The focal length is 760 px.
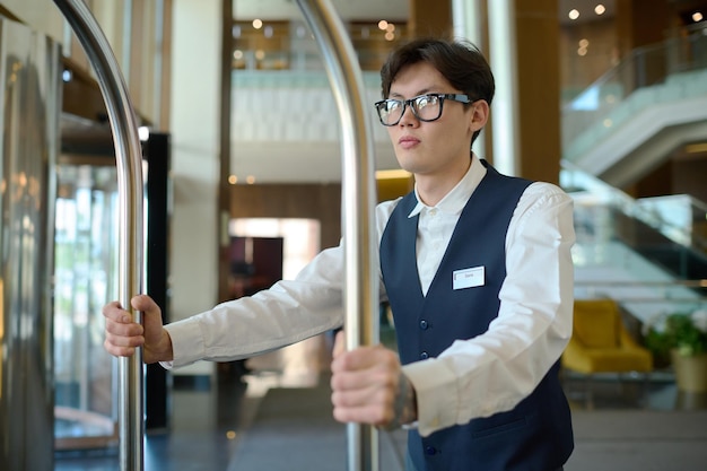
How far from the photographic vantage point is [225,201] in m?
8.83

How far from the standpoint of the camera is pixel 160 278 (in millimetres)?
4918

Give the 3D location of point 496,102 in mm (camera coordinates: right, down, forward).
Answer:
(1225, -1143, 6484)

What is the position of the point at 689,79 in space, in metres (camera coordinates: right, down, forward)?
(5.28, -2.45, 11.88)

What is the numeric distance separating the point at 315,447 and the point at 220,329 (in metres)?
3.96

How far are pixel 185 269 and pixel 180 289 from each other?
0.24 metres

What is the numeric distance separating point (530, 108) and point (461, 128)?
5.06m

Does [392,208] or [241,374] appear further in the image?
[241,374]

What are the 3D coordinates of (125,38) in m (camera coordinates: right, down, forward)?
(-2.12, -1.83, 7.05)

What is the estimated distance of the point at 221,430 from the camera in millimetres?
5793

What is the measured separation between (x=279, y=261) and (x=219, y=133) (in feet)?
23.1

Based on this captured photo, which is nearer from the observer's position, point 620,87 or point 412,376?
point 412,376

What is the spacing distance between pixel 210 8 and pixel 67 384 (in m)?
4.70

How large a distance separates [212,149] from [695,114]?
7.92 m

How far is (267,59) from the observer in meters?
14.5

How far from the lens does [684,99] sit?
1211 centimetres

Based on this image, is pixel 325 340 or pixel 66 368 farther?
pixel 325 340

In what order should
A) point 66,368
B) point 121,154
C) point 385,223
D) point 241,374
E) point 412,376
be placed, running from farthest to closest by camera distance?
1. point 241,374
2. point 66,368
3. point 385,223
4. point 121,154
5. point 412,376

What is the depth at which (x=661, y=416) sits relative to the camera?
6180 millimetres

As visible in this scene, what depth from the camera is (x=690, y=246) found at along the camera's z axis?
397 inches

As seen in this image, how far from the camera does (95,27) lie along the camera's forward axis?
1.24m

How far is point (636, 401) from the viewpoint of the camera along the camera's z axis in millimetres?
6949

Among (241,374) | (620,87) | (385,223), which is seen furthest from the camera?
(620,87)
